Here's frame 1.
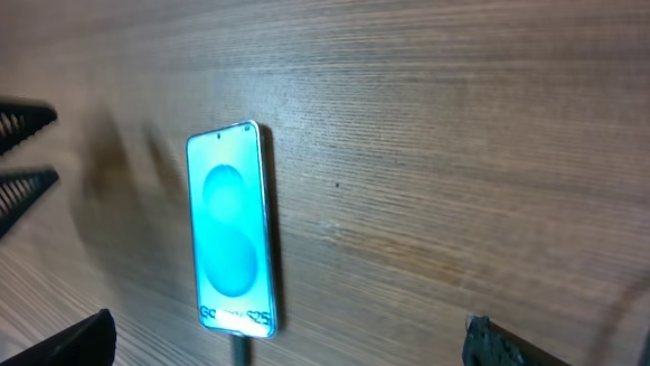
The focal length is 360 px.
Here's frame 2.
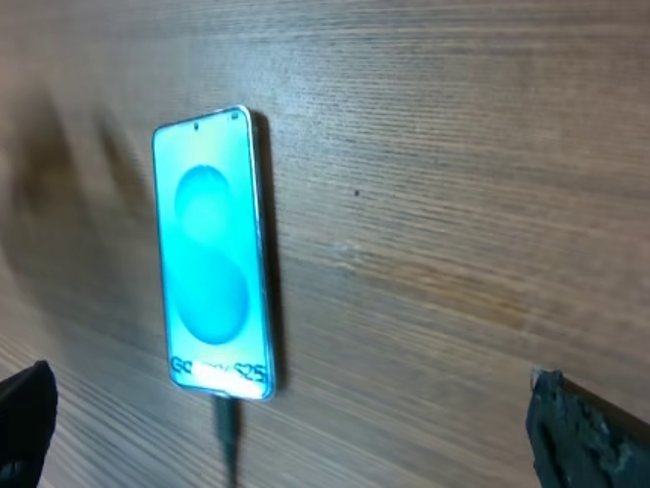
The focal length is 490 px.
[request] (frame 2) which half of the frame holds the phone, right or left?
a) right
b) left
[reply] b)
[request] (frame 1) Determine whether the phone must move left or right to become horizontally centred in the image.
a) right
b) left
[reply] a)
